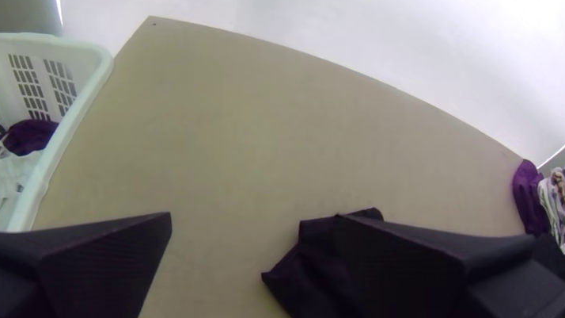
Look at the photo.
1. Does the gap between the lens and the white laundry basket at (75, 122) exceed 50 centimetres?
No
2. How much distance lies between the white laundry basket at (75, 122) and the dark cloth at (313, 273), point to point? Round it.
32 centimetres
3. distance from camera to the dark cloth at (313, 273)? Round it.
26 centimetres
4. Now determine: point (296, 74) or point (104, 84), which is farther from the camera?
Point (296, 74)
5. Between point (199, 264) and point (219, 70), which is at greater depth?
Point (219, 70)
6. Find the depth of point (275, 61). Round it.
43 centimetres
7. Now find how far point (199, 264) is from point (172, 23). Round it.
40 centimetres
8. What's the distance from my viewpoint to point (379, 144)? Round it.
40 centimetres
